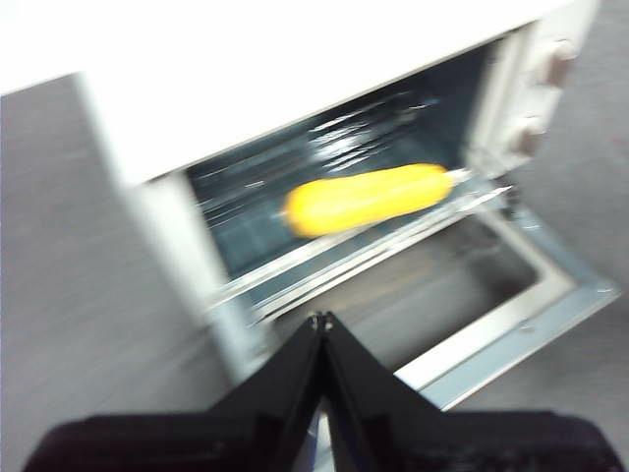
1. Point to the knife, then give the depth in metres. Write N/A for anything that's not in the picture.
N/A
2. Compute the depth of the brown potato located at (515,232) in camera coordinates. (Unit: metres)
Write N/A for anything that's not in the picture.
N/A
3. Where in the image can you see the corn? Write N/A for anything that's not in the picture.
(369,198)
4. How much distance separates the camera from pixel (126,350) in metres?
about 0.398 m
